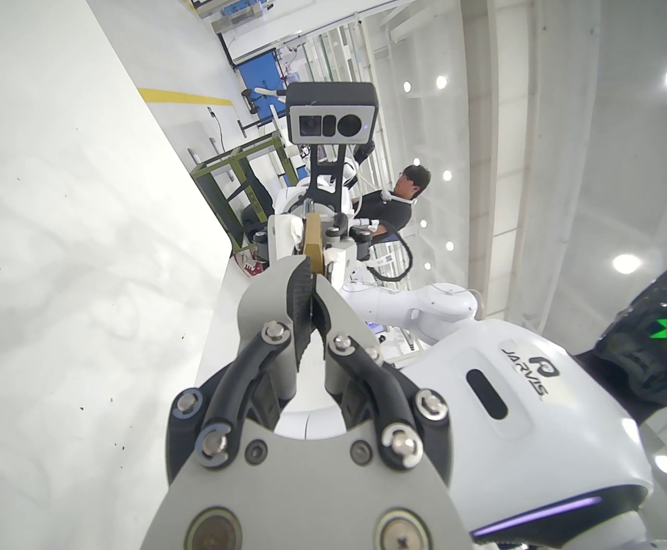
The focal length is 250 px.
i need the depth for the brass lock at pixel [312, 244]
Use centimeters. ~13.4 cm
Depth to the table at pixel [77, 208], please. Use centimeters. ~28.6 cm
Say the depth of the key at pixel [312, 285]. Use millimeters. ~122 mm
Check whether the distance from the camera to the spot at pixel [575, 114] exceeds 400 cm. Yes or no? no
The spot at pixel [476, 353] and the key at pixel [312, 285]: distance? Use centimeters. ~34.3 cm
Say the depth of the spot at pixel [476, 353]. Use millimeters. ~351 mm
